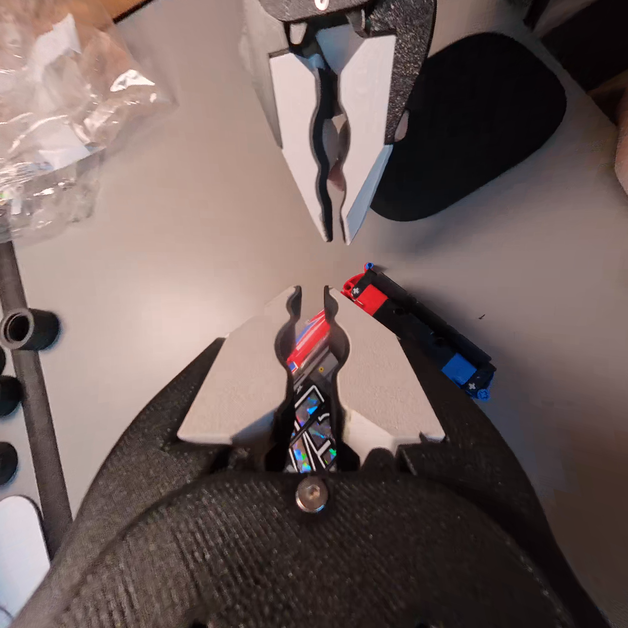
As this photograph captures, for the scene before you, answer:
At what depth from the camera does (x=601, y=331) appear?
0.202 metres

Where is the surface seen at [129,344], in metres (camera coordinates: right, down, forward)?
(-0.184, 0.030, 0.263)

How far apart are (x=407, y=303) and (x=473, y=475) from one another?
5.21 inches

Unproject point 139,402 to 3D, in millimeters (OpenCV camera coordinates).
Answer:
(-167, 84, 251)

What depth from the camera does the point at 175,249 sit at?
0.272 meters

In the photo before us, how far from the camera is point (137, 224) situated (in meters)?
0.284

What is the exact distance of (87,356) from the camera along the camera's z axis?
0.268m

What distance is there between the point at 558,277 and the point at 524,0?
53.3 cm

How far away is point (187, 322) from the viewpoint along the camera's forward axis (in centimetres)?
25.7

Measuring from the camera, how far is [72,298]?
282 mm

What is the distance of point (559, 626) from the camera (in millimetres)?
37

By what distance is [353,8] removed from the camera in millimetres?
114

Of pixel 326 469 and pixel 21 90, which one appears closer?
pixel 326 469

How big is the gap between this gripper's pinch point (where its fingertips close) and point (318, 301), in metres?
0.088

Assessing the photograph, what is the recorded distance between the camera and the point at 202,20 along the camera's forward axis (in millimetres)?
312

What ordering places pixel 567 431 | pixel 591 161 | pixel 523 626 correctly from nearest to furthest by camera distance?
1. pixel 523 626
2. pixel 567 431
3. pixel 591 161

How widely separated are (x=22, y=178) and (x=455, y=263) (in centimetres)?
45.2

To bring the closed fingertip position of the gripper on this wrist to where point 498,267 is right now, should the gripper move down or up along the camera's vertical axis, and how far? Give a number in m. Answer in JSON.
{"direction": "up", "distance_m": 0.025}

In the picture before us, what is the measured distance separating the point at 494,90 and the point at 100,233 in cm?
40.6

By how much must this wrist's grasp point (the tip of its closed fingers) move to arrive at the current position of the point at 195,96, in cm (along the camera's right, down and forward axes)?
(-13.4, -23.1, 14.5)

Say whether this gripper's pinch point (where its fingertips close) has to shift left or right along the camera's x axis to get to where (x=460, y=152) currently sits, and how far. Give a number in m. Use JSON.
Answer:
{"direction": "right", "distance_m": 0.123}

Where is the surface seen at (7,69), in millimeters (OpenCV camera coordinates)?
(-308, -246, 265)

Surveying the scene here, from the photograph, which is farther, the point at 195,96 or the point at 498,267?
the point at 195,96

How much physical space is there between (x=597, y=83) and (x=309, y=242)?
340 mm

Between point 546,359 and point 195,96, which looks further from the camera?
point 195,96

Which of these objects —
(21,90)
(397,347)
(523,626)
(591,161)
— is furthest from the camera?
(21,90)

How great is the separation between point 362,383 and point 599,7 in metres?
0.528
